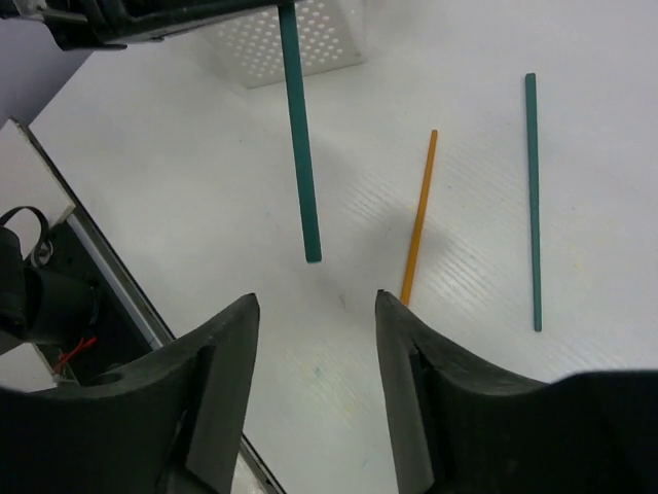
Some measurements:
Q1. What lateral correction lines the TCP up with the teal stick at pixel (531, 79)? In mm, please. Answer in JSON. Use signs: + is left.
A1. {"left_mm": -154}

Q2. Is the orange stick at pixel (412, 259) sitting left or right of the fingertips? Answer in JSON.
A2. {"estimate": "right"}

Q3. The orange stick at pixel (412, 259): how far in front of the fingers, along the direction the hand points? In mm, please. Answer in JSON.
A3. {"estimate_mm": 102}

Q4. Quick check: fingertips to the teal stick at pixel (531, 79), along the approach axis, how far? In mm, please. Answer in JSON.
A4. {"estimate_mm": 206}

